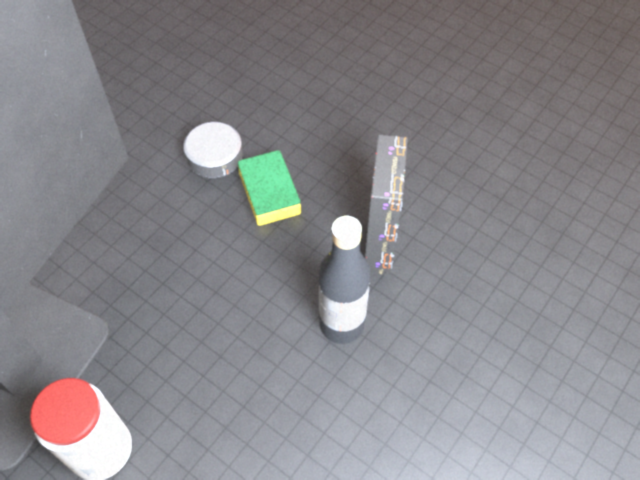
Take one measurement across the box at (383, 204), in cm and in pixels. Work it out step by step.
Physical size ≈ 3.4 cm
Endpoints: (371, 203), (400, 206)
Size in pixels = √((400 − 371)² + (206 − 203)²) = 29 px
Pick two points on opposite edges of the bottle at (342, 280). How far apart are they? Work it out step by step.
Physical size ≈ 5.7 cm
Endpoints: (319, 280), (369, 280)
Size in pixels = 369 − 319 = 50 px
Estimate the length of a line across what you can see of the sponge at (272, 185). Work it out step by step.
Physical size ≈ 6.7 cm
Endpoints: (247, 195), (290, 179)
Size in pixels = √((290 − 247)² + (195 − 179)²) = 46 px
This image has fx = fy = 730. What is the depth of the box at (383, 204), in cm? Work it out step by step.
Depth = focal length × physical size ÷ size in pixels = 730 × 3.4 ÷ 29 = 85.6 cm
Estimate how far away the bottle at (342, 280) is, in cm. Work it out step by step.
Depth = focal length × physical size ÷ size in pixels = 730 × 5.7 ÷ 50 = 83.2 cm
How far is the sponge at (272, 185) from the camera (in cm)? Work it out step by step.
Depth = focal length × physical size ÷ size in pixels = 730 × 6.7 ÷ 46 = 106.3 cm
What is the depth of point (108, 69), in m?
1.21
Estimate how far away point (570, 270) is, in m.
1.00
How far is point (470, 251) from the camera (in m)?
1.02
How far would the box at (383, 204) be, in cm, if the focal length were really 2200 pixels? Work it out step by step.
Depth = focal length × physical size ÷ size in pixels = 2200 × 3.4 ÷ 29 = 257.9 cm
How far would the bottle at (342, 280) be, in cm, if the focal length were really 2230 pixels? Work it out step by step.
Depth = focal length × physical size ÷ size in pixels = 2230 × 5.7 ÷ 50 = 254.2 cm
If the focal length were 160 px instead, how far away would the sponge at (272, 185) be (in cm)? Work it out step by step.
Depth = focal length × physical size ÷ size in pixels = 160 × 6.7 ÷ 46 = 23.3 cm
